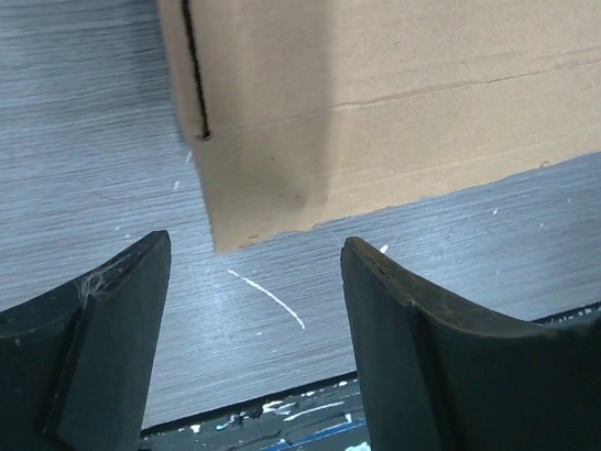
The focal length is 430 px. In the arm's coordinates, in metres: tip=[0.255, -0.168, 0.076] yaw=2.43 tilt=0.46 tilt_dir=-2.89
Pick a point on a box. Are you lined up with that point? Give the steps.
Box: pixel (363, 66)
Going straight down, the gripper lands at: (216, 162)
Gap right in the image ~ 0.034 m
Gap up in the image ~ 0.057 m
Image right, in the arm's axes = (cos(yaw), sin(yaw)) = (cos(2.43), sin(2.43)) = (-0.757, 0.653)
Image up, in the arm's axes = (-sin(yaw), cos(yaw)) = (-0.653, -0.757)
Move = gap right * image right + gap up * image up = 0.034 * (-0.757, 0.653) + 0.057 * (-0.653, -0.757) = (-0.063, -0.021) m
New position = tip + move = (0.255, -0.168) + (-0.063, -0.021) = (0.192, -0.189) m
Distance to move = sqrt((-0.063)**2 + (-0.021)**2) = 0.066 m
Lined up (within 0.02 m)? 0.066 >= 0.02, so no
